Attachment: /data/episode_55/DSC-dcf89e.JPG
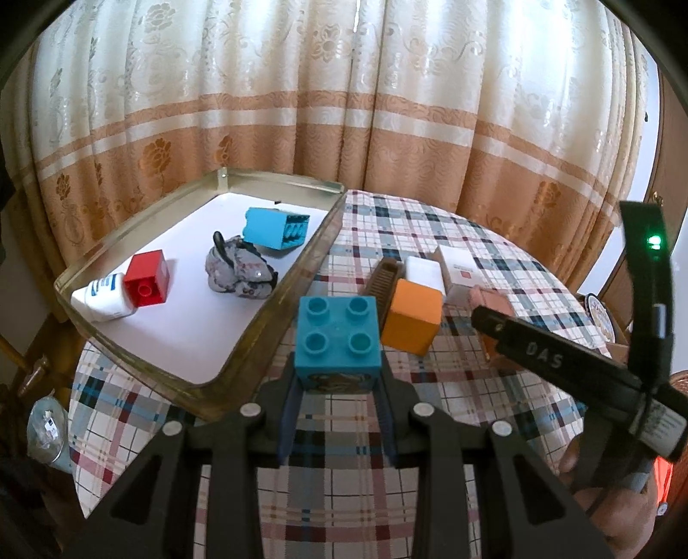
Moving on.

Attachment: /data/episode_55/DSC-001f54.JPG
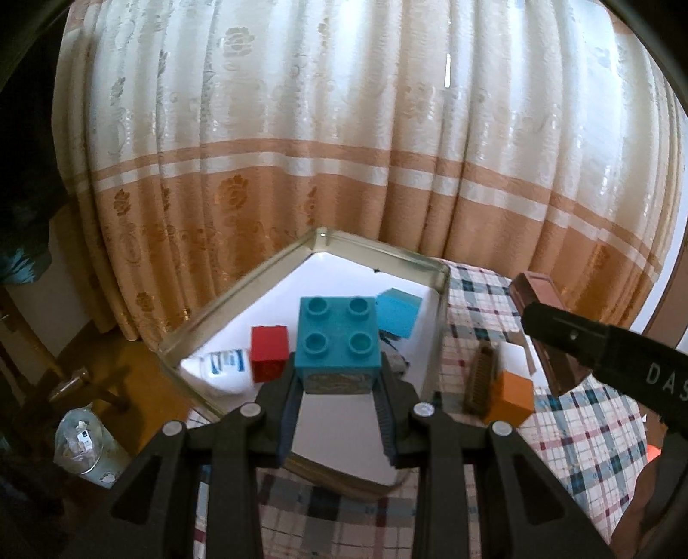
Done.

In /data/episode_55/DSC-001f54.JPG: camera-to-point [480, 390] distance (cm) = 21.5
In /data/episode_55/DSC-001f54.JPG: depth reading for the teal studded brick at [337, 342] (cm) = 9.5
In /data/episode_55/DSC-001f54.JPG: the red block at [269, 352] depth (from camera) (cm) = 20.0
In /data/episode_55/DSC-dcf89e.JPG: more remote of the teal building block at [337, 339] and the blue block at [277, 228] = blue block
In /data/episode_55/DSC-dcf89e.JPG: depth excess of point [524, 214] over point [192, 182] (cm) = 23.8
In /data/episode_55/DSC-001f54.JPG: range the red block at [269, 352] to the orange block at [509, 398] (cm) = 20.9
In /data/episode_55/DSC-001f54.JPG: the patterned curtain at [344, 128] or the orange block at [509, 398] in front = orange block
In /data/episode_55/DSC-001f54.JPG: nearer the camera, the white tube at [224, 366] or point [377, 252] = white tube at [224, 366]
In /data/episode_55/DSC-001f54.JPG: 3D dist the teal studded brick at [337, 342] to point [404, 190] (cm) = 42.4
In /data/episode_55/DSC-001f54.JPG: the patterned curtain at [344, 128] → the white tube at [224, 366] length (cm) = 47.1
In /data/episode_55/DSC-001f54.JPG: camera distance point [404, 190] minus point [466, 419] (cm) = 24.0
